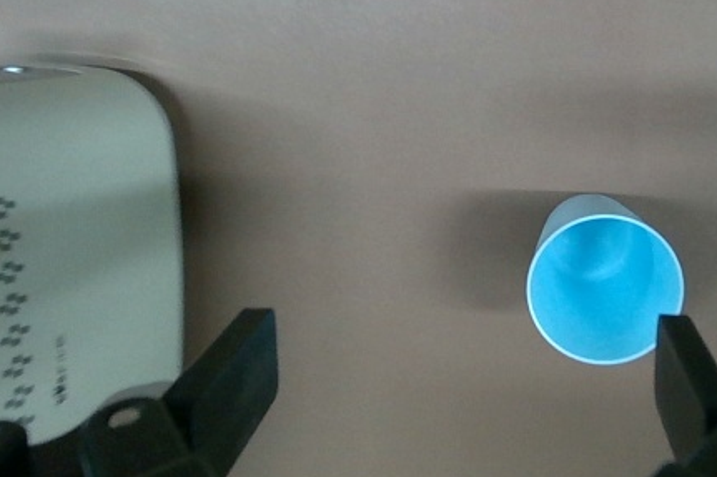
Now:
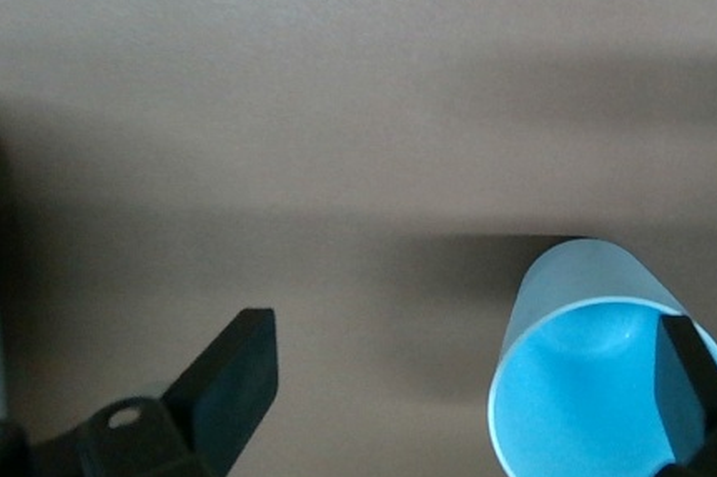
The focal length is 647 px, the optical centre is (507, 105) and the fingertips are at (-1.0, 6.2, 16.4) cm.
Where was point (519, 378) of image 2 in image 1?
[544, 275]
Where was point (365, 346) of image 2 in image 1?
[433, 268]
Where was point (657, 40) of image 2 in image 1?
[644, 59]
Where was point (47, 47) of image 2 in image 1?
[221, 52]
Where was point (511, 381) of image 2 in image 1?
[539, 275]
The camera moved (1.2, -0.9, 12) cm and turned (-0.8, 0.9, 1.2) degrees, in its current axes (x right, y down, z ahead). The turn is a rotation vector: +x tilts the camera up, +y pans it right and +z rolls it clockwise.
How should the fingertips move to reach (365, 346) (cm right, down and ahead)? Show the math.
In image 1: (433, 268)
Lens distortion: small
With the camera's turn undone = (433, 268) rotated by (0.8, -0.9, -1.2) degrees = (426, 260)
Disparity in y = 260 − 346 = -86 px
Pixels from centre = 260 − 105 = 155 px
Depth = (focal length × move down − pixels from centre × move ahead) / disparity = (647 × (-0.9) − 155 × 12) / (-86) = (-582.3 − 1860) / (-86) = -2442.3 / (-86) = 28.4 cm
Right of the camera = (x − centre x) × depth / focal length = (365 − 507) × 28.4 / 647 = -6.2 cm
Down from the camera = (y − centre y) × depth / focal length = (346 − 105) × 28.4 / 647 = 10.6 cm
From the fingertips = (right, down, depth) − fingertips = (-6.2, 10.6, 28.4) − (-1.0, 6.2, 16.4) = (-5.2, 4.4, 12.0) cm
If I closed now, would that point be between the fingertips? no
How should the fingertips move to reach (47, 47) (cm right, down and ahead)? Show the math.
In image 1: (221, 52)
Lens distortion: small
With the camera's turn undone = (221, 52) rotated by (0.8, -0.9, -1.2) degrees = (207, 49)
Disparity in x = 207 − 47 = 160 px
Pixels from centre = 207 − 507 = -300 px
Depth = (focal length × move right − pixels from centre × move ahead) / disparity = (647 × 1.2 − (-300) × 12) / 160 = (776.4 − (-3600)) / 160 = 4376.4 / 160 = 27.4 cm
Right of the camera ≈ -19.7 cm
Down from the camera ≈ -2.5 cm
From the fingertips = (right, down, depth) − fingertips = (-19.7, -2.5, 27.4) − (-1.0, 6.2, 16.4) = (-18.7, -8.7, 11.0) cm
If I closed now, would that point be between the fingertips? no
